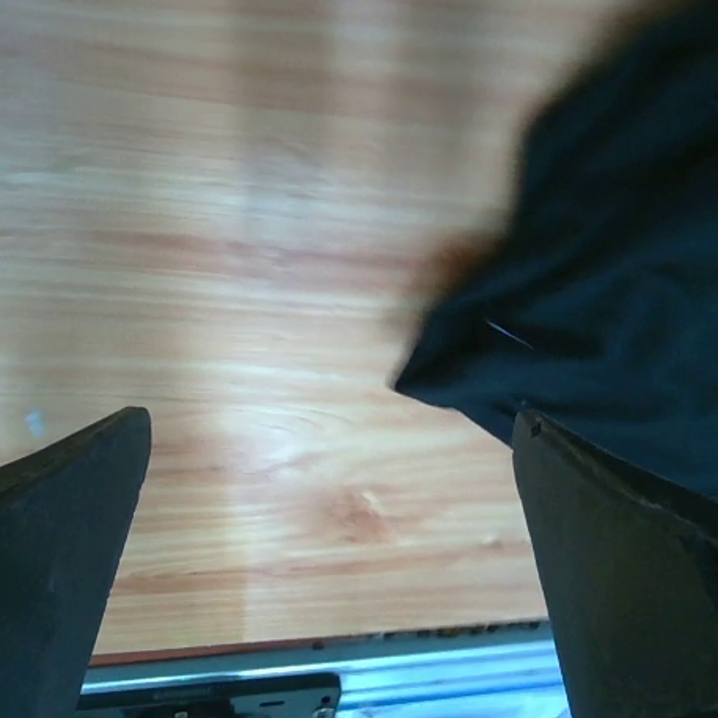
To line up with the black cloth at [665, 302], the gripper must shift right.
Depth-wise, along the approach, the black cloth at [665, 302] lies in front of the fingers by 2 in.
